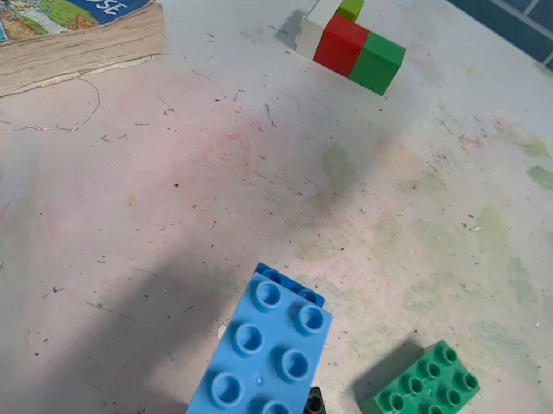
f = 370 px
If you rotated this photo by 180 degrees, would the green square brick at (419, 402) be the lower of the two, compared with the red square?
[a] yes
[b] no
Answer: [b]
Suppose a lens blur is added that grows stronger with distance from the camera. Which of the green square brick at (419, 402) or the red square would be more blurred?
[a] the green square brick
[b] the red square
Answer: [b]
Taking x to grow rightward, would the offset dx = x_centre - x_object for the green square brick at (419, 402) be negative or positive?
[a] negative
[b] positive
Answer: [a]
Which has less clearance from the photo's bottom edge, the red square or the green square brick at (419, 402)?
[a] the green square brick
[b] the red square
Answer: [a]
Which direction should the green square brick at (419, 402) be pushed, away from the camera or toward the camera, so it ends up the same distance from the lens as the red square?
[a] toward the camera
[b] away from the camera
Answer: [b]
